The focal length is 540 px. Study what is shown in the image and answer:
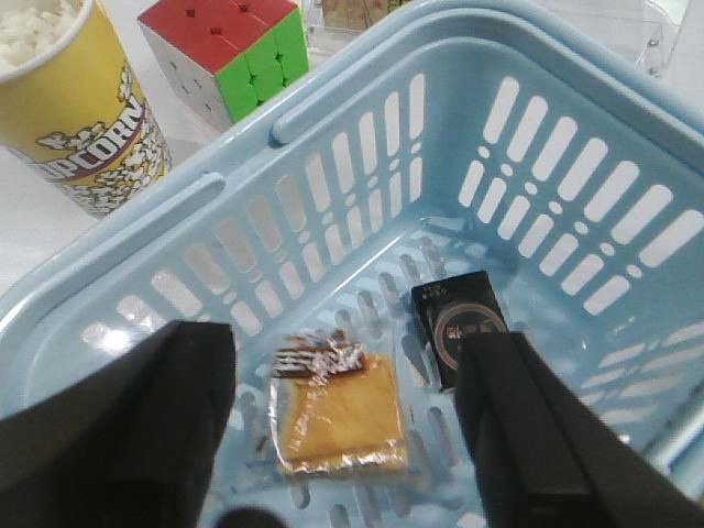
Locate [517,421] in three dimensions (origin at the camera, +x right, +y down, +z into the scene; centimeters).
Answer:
(2.6, 2.8, 8.4)

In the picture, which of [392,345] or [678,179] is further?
[392,345]

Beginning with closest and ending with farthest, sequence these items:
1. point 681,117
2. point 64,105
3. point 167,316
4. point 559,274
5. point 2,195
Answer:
1. point 681,117
2. point 167,316
3. point 64,105
4. point 559,274
5. point 2,195

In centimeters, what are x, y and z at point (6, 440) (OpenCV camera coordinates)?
(-4.5, 2.6, 7.0)

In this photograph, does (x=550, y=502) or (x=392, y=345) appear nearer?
(x=550, y=502)

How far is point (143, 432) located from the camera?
81 millimetres

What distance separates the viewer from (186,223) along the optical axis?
246 millimetres

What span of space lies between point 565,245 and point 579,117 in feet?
0.36

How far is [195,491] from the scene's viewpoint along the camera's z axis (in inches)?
3.42

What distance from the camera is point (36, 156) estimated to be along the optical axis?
1.157 feet

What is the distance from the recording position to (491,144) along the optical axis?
335 mm

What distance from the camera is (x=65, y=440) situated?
0.232ft

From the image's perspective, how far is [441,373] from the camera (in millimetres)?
348

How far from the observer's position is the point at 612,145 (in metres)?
0.27

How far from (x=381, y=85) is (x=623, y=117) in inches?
4.55

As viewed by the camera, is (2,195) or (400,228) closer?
(400,228)

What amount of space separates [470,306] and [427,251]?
2.59 inches

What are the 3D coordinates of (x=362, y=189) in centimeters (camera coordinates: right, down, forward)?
(0.6, -3.1, 33.7)

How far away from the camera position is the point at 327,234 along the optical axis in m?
0.35

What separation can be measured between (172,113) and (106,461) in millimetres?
454

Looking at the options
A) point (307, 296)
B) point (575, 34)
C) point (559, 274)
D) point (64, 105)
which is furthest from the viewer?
point (307, 296)

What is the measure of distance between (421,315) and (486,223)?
8.6 cm

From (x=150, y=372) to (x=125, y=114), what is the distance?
317 millimetres
